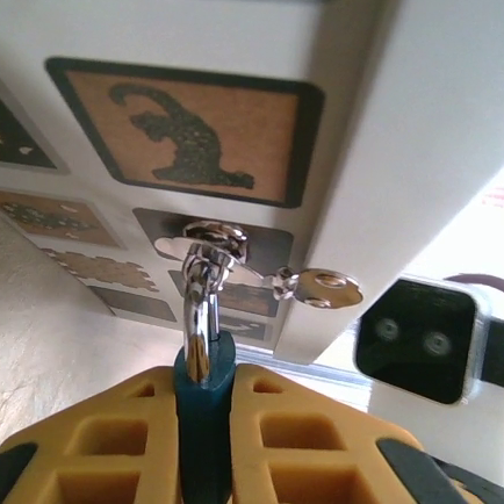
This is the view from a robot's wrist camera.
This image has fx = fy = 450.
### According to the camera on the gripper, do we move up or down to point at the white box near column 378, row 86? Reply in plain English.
As shown by the wrist cam, the gripper reaches the white box near column 378, row 86 in aim by moving up.

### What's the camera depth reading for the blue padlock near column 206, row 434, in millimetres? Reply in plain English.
Along the camera's viewing axis, the blue padlock near column 206, row 434 is 76 mm out.

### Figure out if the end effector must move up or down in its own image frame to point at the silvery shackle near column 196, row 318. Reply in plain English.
In the wrist camera image, pointing straight at the silvery shackle near column 196, row 318 requires the gripper to move up.

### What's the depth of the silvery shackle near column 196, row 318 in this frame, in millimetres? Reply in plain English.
The camera depth at the silvery shackle near column 196, row 318 is 78 mm.

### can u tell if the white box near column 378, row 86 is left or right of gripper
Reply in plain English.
The white box near column 378, row 86 is positioned to the gripper's right.

